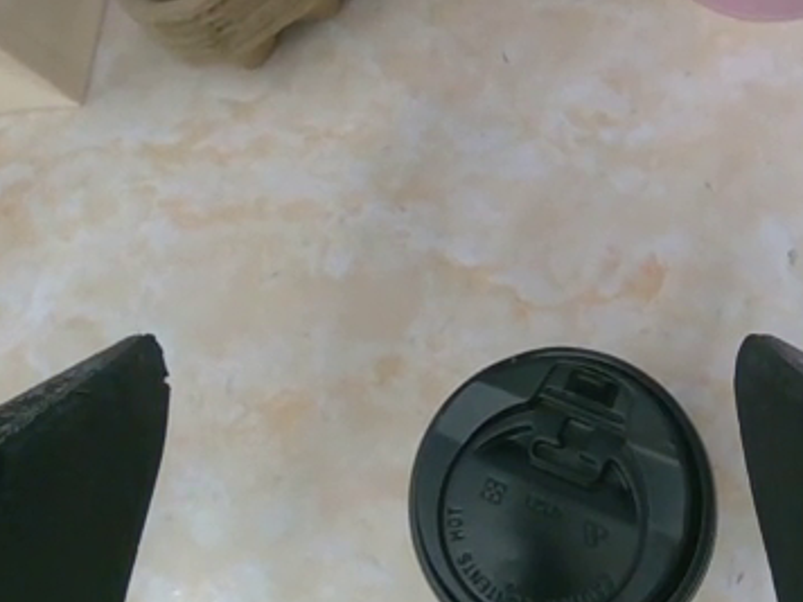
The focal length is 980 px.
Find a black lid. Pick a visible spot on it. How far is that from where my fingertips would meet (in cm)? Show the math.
Where the fingertips would meet: pixel (450, 358), depth ≈ 14.9 cm
Black lid: pixel (558, 481), depth ≈ 27.9 cm
Ahead = object depth - fingertip depth = 27.9 - 14.9 = 13.0 cm
Right of the fingertips ≈ 2.7 cm
Down from the fingertips ≈ 5.3 cm
Distance = √(ahead² + right² + down²) = √(13.0² + 2.7² + 5.3²) = 14.3 cm
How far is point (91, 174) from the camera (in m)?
0.486
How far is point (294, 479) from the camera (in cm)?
40.1
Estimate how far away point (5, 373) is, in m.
0.455
